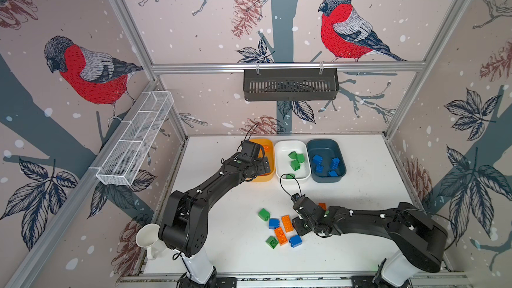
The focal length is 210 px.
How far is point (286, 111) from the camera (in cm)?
117.1
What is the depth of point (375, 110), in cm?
116.2
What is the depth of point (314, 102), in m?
1.135
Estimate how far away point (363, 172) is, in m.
1.074
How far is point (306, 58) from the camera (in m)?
0.956
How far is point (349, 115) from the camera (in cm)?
119.1
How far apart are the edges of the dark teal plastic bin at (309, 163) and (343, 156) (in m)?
0.170
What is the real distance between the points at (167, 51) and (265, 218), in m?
0.815
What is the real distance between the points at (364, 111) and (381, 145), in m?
0.215
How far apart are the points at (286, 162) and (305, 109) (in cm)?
31.5
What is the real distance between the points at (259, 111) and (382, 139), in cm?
70.8
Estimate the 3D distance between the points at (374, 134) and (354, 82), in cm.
37.1
